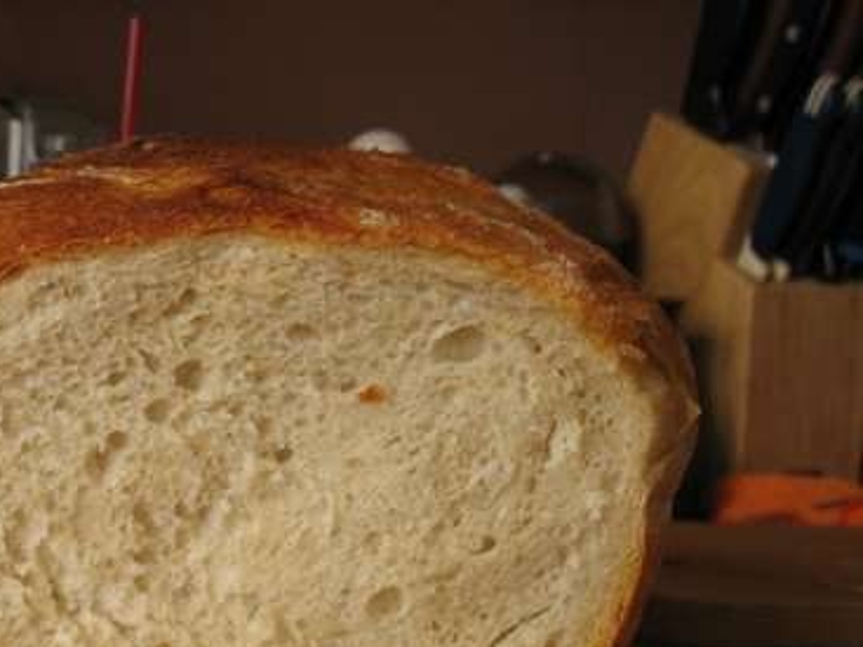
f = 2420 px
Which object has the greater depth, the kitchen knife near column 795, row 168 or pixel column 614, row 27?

Pixel column 614, row 27.

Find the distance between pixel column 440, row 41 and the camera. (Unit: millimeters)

Roughly 1481 millimeters.

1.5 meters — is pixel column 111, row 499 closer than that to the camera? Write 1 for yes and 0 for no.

1

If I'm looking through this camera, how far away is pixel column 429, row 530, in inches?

Roughly 31.5 inches.

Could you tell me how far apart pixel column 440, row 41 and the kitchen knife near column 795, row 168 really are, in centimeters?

Roughly 28.0 centimeters.

